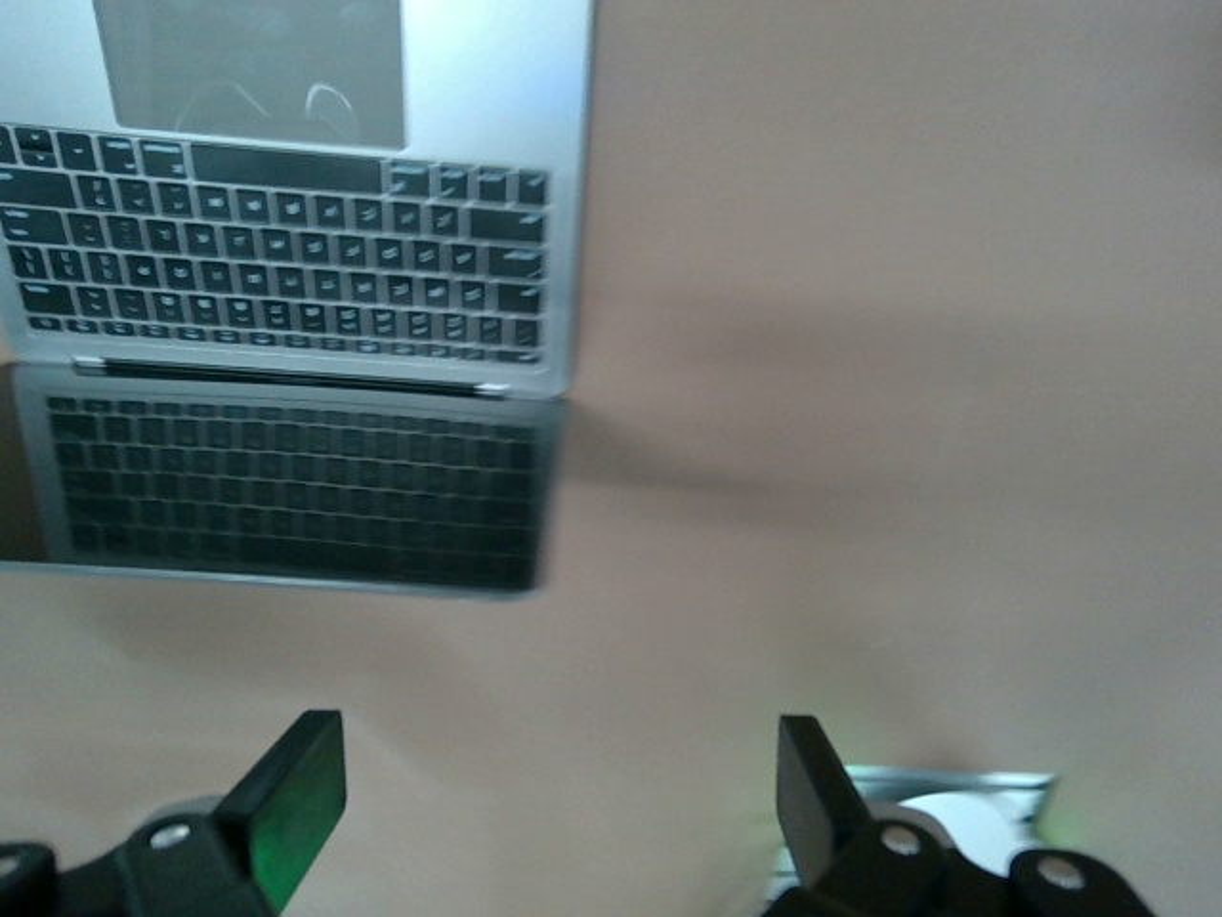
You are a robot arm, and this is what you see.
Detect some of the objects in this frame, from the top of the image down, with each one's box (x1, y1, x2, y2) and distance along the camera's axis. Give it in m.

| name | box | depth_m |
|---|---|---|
| silver laptop | [0, 0, 592, 399] | 0.369 |
| silver laptop | [0, 365, 565, 598] | 0.312 |

